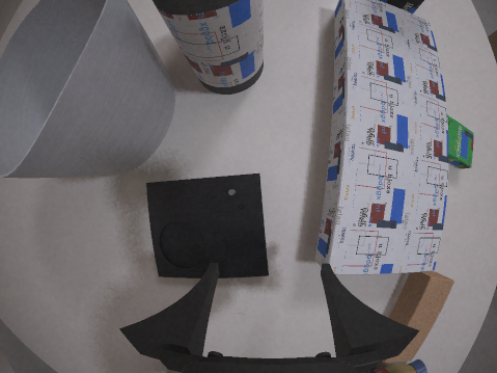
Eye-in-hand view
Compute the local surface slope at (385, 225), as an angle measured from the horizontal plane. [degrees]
roughly 0°

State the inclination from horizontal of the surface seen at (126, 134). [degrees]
roughly 85°

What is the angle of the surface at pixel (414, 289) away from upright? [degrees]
roughly 0°

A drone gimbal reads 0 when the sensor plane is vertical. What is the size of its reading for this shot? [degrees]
roughly 86°

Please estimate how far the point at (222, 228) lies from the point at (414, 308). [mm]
roughly 186 millimeters

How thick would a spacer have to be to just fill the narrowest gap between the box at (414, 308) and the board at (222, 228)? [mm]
roughly 138 millimeters

